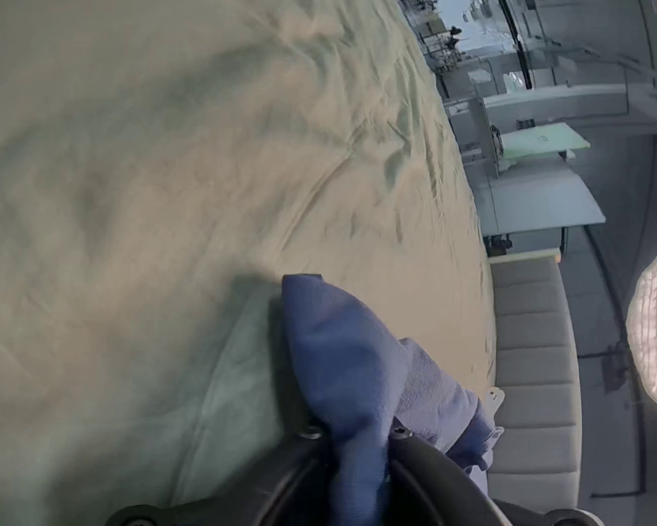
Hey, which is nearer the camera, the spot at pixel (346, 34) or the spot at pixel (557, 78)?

spot at pixel (346, 34)

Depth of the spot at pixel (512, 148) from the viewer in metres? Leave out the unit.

3.273

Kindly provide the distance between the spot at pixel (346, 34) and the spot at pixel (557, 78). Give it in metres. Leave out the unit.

7.746

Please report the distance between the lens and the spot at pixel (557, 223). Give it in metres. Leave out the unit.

2.289

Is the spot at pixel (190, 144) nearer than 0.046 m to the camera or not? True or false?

false

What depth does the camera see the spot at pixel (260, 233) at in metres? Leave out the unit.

0.132

